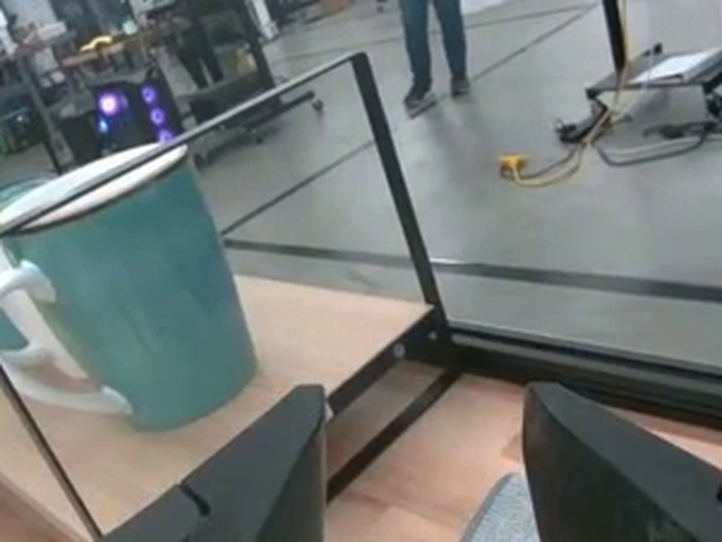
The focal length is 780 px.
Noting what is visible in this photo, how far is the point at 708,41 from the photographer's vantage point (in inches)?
139.66

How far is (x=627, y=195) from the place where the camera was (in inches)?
105.13

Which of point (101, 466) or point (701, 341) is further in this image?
point (701, 341)

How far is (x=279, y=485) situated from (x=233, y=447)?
12 mm

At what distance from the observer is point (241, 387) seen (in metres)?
0.388

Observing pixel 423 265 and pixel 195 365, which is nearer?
pixel 195 365

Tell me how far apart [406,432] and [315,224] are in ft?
9.824

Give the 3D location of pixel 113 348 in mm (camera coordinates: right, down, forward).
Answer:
(-114, 36, 355)

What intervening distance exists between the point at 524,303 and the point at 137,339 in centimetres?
193.6

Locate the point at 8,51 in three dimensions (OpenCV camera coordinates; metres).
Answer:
(-2.180, -1.355, 4.751)

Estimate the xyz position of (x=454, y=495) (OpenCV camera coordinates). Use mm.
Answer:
(42, 100, 345)

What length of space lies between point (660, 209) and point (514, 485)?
2.338 meters

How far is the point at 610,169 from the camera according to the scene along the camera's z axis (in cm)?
291.2

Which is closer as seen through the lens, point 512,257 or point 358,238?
point 512,257

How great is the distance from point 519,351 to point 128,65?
202.19 inches

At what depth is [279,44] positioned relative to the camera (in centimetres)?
546.4

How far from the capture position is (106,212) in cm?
32.5

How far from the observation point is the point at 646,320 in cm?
194.7

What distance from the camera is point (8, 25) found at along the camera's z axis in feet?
15.316

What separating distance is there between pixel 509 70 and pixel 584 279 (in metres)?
2.711

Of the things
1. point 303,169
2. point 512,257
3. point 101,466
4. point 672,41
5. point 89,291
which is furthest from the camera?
point 303,169

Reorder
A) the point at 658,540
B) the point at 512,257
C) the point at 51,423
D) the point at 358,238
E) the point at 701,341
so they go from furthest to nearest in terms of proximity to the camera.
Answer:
the point at 358,238
the point at 512,257
the point at 701,341
the point at 51,423
the point at 658,540

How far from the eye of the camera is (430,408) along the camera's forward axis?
407 millimetres
